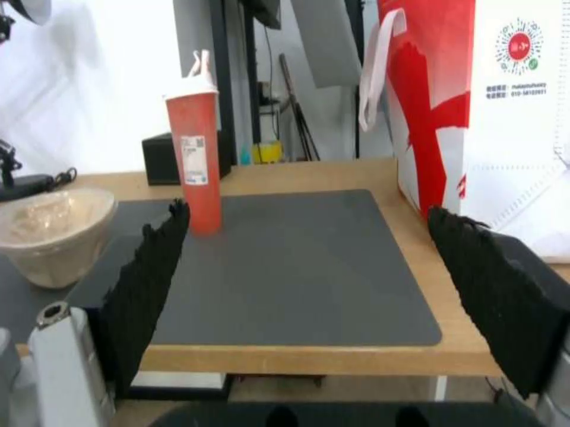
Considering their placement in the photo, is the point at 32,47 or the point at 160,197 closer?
the point at 160,197

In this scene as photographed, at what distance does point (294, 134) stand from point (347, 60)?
4.294ft

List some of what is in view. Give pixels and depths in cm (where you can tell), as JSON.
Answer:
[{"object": "tall red cup", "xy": [195, 157], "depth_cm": 45.7}, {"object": "red-and-white takeout bag", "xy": [474, 100], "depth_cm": 33.3}, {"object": "shallow beige soiled bowl", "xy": [50, 231]}]

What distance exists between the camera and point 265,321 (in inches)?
12.26

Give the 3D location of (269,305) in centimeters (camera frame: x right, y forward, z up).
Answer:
(-1.9, 33.3, -8.0)

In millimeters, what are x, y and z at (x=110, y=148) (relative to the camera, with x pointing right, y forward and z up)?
(-597, 965, 165)

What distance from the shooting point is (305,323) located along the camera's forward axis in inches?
12.07

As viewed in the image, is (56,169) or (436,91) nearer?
(436,91)

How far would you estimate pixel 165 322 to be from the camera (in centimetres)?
31.7

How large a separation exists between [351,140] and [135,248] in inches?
127.89

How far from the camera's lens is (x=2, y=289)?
398 millimetres

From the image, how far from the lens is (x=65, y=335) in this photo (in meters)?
0.060

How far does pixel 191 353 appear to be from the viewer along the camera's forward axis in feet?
0.947

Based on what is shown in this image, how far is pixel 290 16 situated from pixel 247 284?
2989mm

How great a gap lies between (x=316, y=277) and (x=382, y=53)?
251mm

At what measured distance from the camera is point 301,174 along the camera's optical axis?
0.786m

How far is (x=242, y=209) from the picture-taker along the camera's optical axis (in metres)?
0.594

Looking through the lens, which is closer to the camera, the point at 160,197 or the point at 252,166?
the point at 160,197
